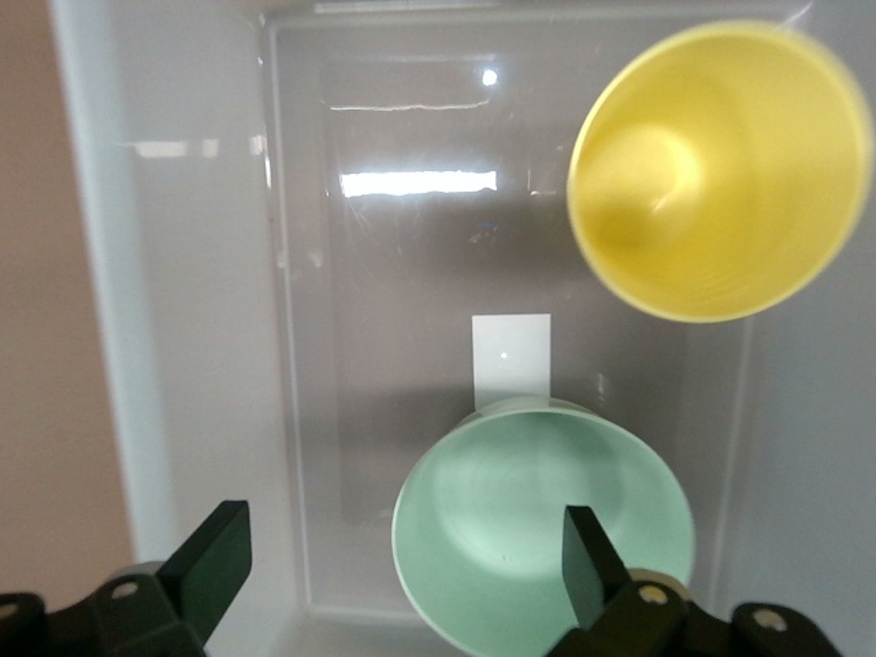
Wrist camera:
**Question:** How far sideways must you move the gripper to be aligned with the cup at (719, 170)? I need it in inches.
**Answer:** 4.6 in to the right, more or less.

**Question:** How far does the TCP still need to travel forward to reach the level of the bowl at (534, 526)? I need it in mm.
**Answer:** It's 91 mm.

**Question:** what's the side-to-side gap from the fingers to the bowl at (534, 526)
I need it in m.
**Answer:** Should be 0.055 m to the right.

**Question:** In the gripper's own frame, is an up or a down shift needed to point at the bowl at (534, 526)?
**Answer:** The gripper should go down.

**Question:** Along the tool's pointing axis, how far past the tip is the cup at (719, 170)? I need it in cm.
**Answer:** About 4.7 cm, forward only.

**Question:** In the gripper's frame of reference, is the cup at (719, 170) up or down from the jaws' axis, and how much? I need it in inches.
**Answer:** Go 4.8 in up.

